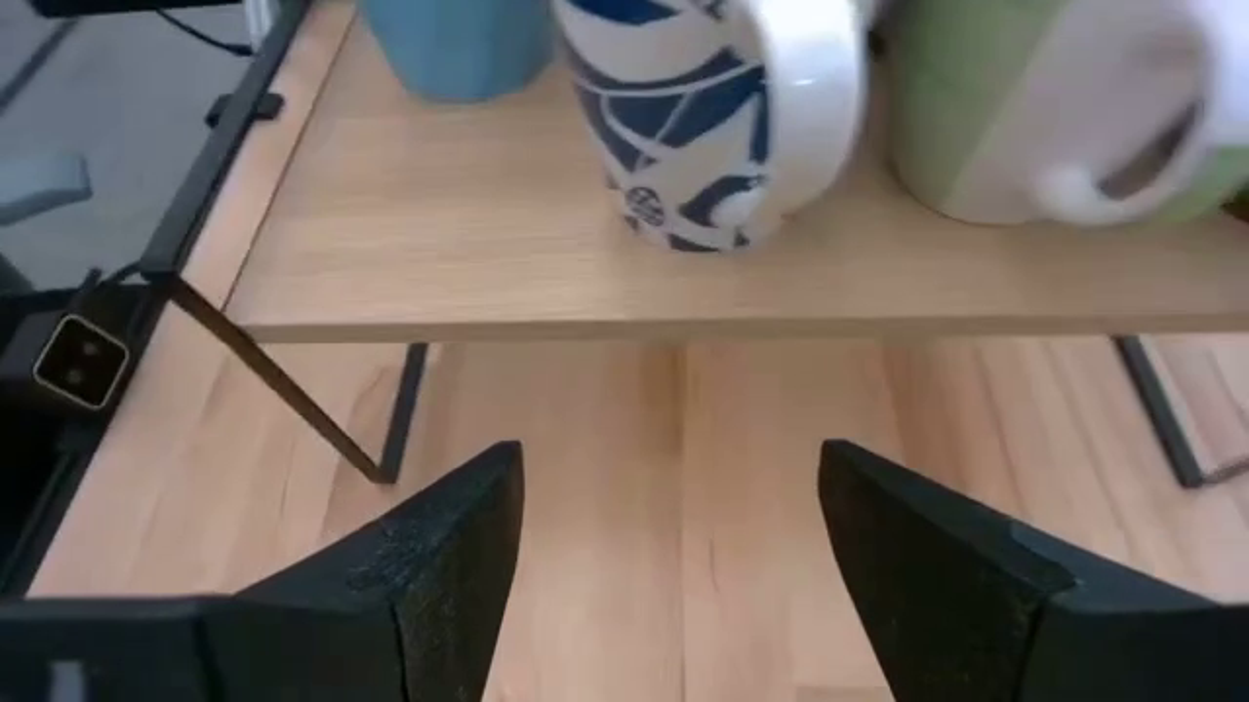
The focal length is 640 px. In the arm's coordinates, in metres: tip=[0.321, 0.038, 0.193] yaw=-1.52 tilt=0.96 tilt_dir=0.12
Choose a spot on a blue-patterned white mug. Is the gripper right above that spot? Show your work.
Blue-patterned white mug: at (705, 108)
Going straight down, the gripper lands at: (688, 653)
Error right in the picture ~ 0.010 m
Error up in the picture ~ 0.086 m
Picture right, in the arm's axes = (cos(yaw), sin(yaw)) = (cos(-1.52), sin(-1.52)) = (0.051, -0.999)
Picture up, in the arm's axes = (-sin(yaw), cos(yaw)) = (0.999, 0.051)
Move = error right * picture right + error up * picture up = 0.010 * (0.051, -0.999) + 0.086 * (0.999, 0.051) = (0.086, -0.006) m
Goal = tip + move = (0.321, 0.038) + (0.086, -0.006) = (0.407, 0.032) m
Distance to move = sqrt(0.086**2 + (-0.006)**2) = 0.086 m
Lined up (within 0.02 m)? 0.086 >= 0.02, so no
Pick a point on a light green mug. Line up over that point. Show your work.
Light green mug: at (1015, 98)
Going straight down, the gripper lands at: (688, 653)
Error right in the picture ~ 0.088 m
Error up in the picture ~ 0.093 m
Picture right, in the arm's axes = (cos(yaw), sin(yaw)) = (cos(-1.52), sin(-1.52)) = (0.051, -0.999)
Picture up, in the arm's axes = (-sin(yaw), cos(yaw)) = (0.999, 0.051)
Move = error right * picture right + error up * picture up = 0.088 * (0.051, -0.999) + 0.093 * (0.999, 0.051) = (0.097, -0.083) m
Goal = tip + move = (0.321, 0.038) + (0.097, -0.083) = (0.418, -0.045) m
Distance to move = sqrt(0.097**2 + (-0.083)**2) = 0.128 m
Lined up before moving (within 0.02 m)? 0.128 >= 0.02, so no
